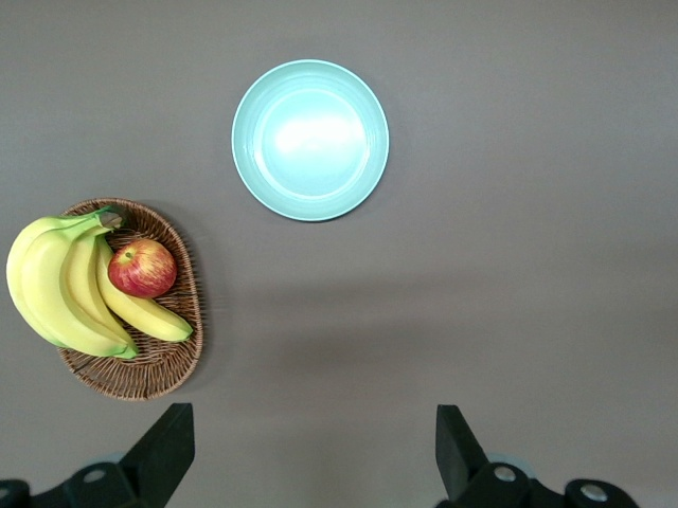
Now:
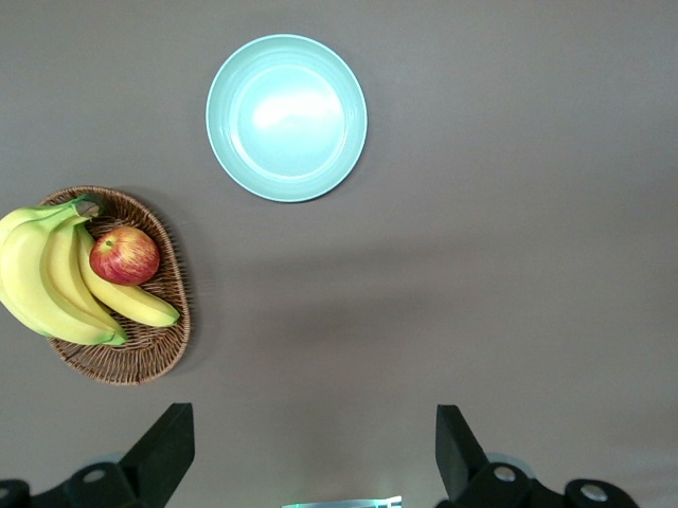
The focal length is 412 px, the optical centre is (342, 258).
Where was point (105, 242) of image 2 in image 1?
[124, 254]
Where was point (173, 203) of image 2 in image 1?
[193, 218]
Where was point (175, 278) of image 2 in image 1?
[190, 293]
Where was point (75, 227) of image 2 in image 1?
[96, 237]
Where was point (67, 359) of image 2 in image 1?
[75, 371]
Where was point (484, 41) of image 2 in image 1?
[504, 73]
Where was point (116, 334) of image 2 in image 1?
[128, 347]
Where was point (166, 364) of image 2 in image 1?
[176, 380]
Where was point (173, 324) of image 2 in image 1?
[185, 339]
